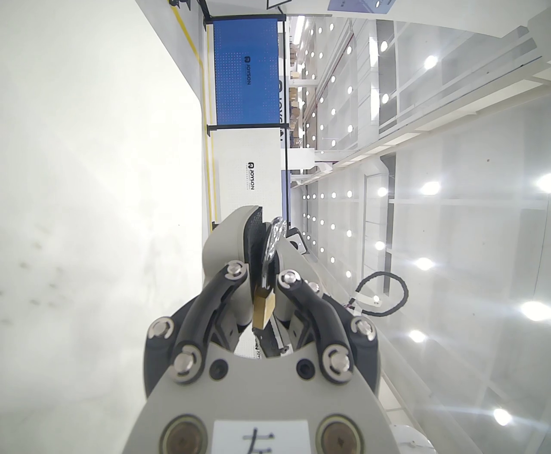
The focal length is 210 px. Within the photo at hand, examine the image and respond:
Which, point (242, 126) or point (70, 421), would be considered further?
point (242, 126)

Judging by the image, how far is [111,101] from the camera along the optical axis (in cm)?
21.9

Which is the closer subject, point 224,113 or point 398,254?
point 224,113

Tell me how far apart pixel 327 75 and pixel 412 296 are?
11224 mm

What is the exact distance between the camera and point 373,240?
9.192 m

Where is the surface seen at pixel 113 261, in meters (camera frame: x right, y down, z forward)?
(-0.180, 0.040, 0.233)

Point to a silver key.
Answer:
[274, 239]

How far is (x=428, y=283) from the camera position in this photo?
6.827 metres

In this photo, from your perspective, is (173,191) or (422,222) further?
(422,222)

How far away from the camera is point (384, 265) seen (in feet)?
28.655

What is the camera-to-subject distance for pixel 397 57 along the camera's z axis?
7.142 m

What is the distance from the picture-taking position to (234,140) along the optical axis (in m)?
2.922

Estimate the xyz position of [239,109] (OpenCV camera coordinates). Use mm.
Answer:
(-399, -1641, 2845)

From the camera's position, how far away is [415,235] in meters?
7.355

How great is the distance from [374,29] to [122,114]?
11.868 metres

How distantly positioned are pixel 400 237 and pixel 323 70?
30.755 feet

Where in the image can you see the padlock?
(262, 305)

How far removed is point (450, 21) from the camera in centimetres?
248.6

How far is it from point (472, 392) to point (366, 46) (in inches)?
511.94
